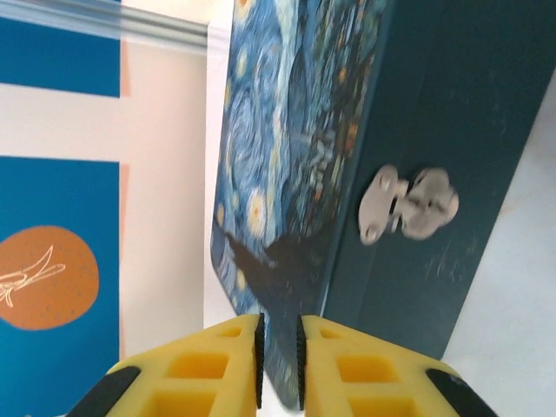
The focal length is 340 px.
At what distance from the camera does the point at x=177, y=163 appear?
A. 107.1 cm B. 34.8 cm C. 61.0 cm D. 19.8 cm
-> C.
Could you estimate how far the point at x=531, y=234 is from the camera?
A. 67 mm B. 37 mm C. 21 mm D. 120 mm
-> D.
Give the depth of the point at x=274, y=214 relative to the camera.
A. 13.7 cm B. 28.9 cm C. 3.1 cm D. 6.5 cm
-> A.
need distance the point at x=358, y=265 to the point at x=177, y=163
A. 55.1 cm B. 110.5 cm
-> A.
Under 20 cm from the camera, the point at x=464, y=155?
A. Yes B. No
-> A.
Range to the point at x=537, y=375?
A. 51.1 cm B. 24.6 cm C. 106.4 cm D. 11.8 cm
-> D.
